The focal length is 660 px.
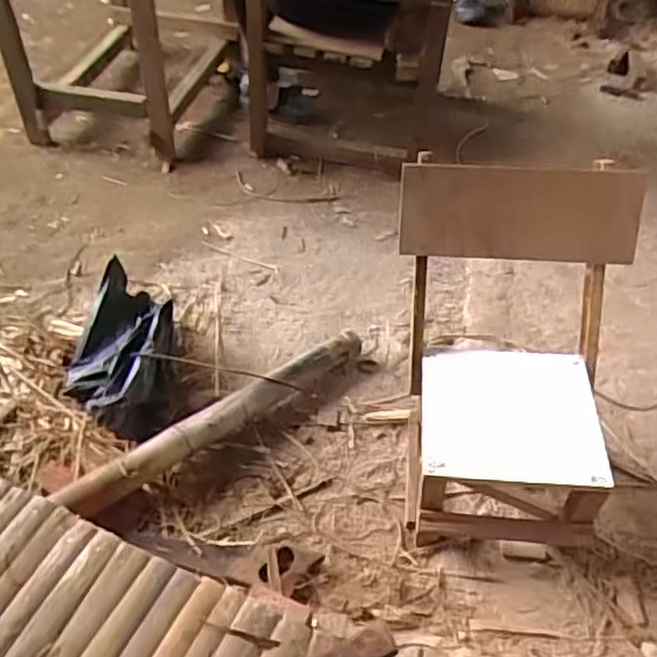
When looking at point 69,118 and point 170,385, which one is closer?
point 170,385

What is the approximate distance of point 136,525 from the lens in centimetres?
112.5

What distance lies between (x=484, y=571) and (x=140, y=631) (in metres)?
0.714

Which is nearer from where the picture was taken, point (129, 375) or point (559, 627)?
point (559, 627)

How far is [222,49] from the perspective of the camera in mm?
2327

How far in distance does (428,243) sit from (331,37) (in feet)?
2.720

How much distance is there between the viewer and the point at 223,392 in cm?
134.8

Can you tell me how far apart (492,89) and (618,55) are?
0.530 m

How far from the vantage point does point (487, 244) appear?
110.8 cm

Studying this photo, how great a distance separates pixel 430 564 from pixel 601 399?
54.4 centimetres

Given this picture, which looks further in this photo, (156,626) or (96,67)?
(96,67)

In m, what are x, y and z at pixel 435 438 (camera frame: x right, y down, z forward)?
(0.175, 0.179, 1.078)

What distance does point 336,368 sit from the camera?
137.7 centimetres

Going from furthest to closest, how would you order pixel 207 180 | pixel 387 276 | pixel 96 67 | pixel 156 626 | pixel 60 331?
pixel 96 67 > pixel 207 180 > pixel 387 276 > pixel 60 331 > pixel 156 626

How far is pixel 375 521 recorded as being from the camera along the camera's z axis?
1197mm

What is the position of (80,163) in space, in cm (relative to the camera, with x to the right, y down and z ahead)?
(-73.7, -48.9, 196.4)

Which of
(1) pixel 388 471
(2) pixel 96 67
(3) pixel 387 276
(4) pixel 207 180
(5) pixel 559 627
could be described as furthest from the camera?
(2) pixel 96 67

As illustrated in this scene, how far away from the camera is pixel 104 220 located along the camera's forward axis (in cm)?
174.9

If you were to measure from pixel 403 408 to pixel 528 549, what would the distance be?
14.35 inches

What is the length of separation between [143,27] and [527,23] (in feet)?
5.275

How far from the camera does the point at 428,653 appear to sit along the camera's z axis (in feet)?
3.339

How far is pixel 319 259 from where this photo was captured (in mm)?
1695

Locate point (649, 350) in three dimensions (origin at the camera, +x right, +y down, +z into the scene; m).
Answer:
(0.717, 0.049, 1.477)
